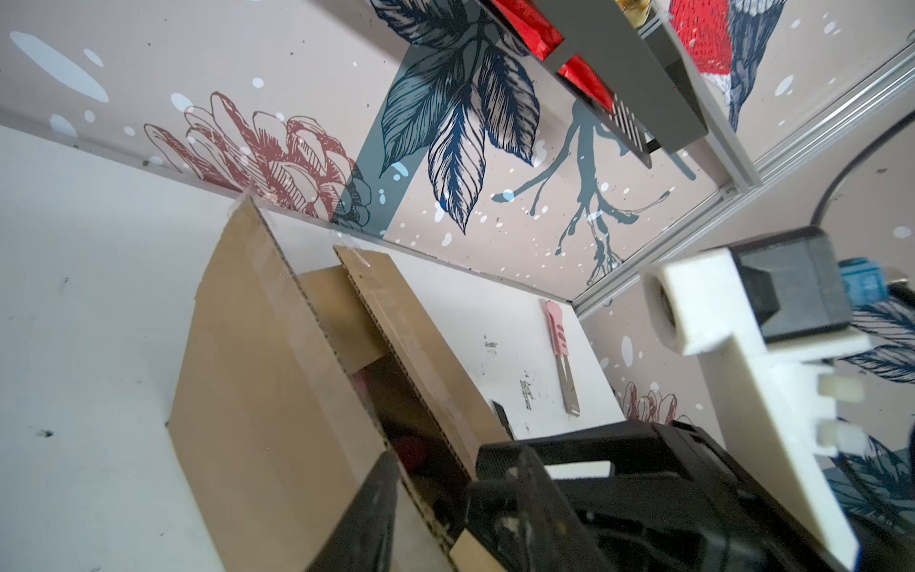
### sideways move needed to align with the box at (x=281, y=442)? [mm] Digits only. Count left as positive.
+71

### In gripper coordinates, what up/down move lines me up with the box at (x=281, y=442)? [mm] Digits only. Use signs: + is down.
+29

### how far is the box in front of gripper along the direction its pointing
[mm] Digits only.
31

